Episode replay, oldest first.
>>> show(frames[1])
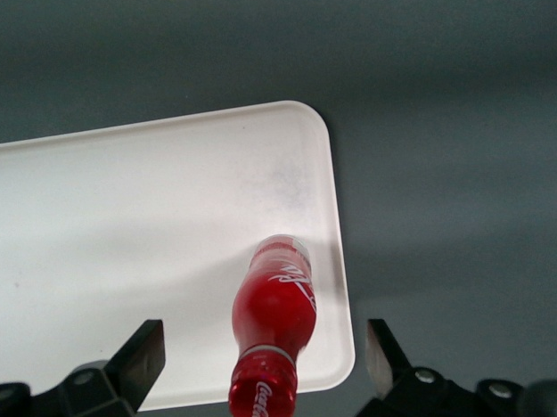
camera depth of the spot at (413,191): 30.3 centimeters
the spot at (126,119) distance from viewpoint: 29.9 centimeters
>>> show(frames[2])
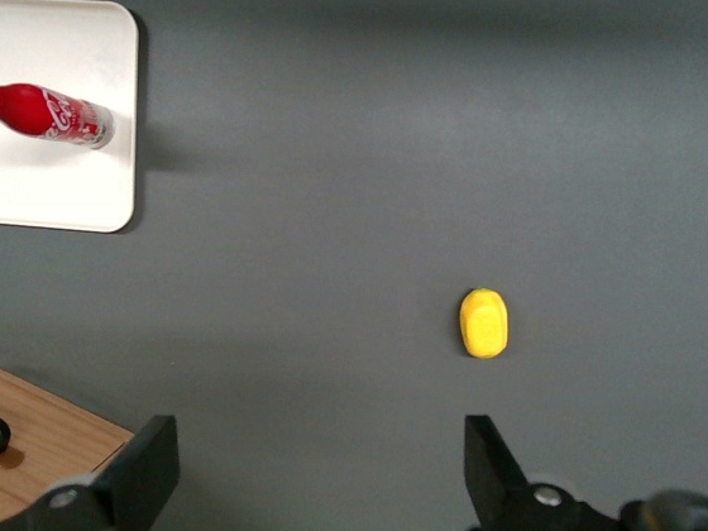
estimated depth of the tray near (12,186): 58.4 centimeters
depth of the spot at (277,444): 61.5 centimeters
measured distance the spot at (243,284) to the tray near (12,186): 31.0 centimeters
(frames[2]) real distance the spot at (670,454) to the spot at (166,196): 68.6 centimeters
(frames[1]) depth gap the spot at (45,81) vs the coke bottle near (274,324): 12.4 centimeters
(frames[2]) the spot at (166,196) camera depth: 57.9 centimeters
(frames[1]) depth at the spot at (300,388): 32.6 centimeters
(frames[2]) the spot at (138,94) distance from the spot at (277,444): 45.9 centimeters
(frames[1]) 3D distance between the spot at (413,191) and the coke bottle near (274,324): 19.3 centimeters
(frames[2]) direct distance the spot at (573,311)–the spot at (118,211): 55.5 centimeters
